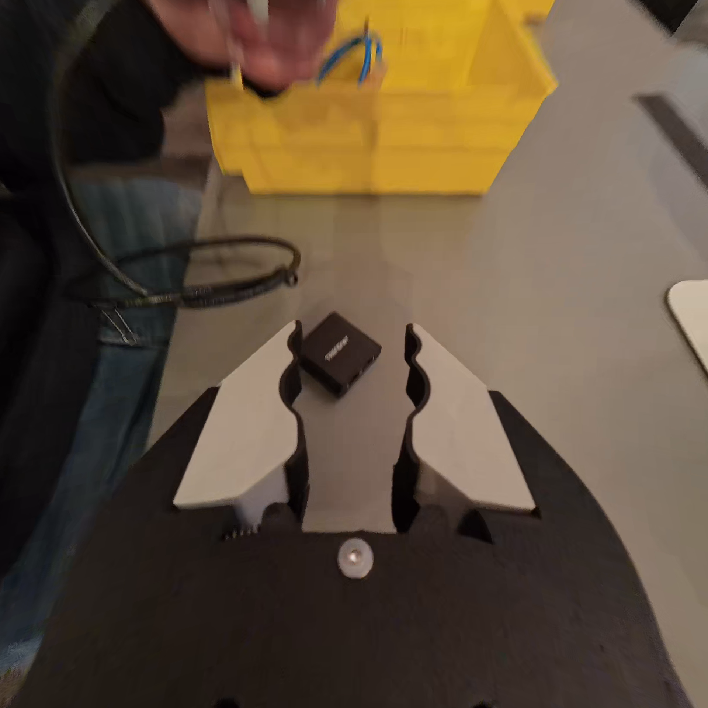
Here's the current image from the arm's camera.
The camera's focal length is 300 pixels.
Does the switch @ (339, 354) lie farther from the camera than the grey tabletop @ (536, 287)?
No
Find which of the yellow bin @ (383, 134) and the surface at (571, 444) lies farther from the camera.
The yellow bin @ (383, 134), I'd say.
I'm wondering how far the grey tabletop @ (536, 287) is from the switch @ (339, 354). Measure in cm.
approx 21 centimeters
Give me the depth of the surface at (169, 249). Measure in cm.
The depth is 28 centimeters.
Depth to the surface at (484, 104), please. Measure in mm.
246 millimeters.
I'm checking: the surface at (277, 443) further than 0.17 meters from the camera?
No
